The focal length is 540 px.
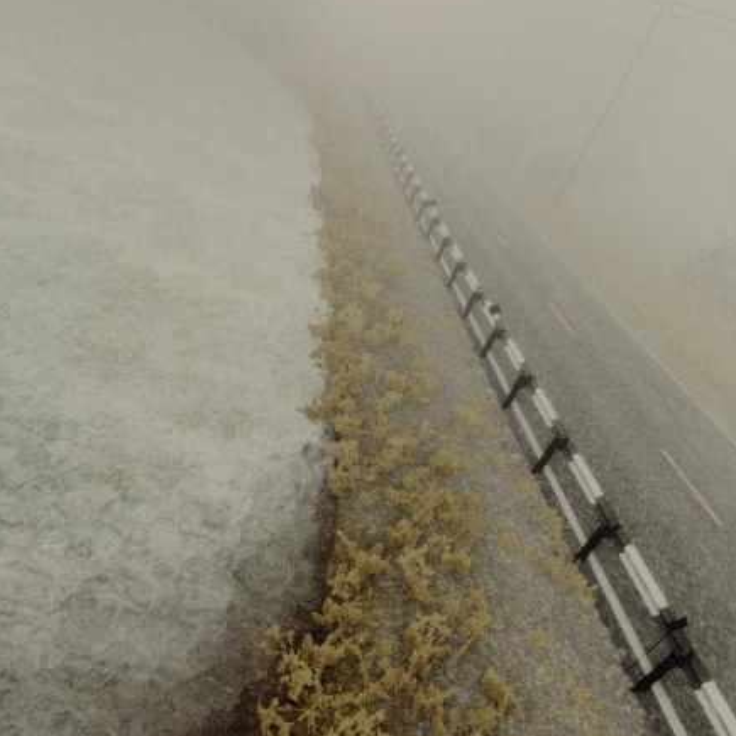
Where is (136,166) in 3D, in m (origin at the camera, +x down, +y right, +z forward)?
(-5.99, -6.88, 17.66)

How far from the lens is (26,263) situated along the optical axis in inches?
442

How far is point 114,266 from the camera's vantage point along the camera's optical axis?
1225 cm

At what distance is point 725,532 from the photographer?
964 centimetres

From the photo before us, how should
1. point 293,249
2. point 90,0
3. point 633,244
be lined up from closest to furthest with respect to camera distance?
1. point 293,249
2. point 633,244
3. point 90,0

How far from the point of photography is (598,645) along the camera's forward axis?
6816mm

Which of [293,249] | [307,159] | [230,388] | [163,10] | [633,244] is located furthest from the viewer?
[163,10]

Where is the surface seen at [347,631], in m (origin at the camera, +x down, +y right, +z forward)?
(3.10, -0.22, 6.14)

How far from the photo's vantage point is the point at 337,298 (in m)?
13.3

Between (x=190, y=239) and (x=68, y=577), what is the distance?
408 inches

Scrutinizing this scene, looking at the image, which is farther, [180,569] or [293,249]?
[293,249]

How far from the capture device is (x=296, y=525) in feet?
24.4

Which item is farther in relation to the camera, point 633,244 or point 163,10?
point 163,10

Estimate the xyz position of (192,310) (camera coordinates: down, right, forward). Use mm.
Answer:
(-1140, -3588, 11794)

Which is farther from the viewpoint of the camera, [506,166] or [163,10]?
[163,10]

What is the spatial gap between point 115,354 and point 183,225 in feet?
21.6

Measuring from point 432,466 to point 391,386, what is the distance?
242 cm

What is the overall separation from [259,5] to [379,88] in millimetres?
14755

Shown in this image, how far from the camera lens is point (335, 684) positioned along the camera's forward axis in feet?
18.4
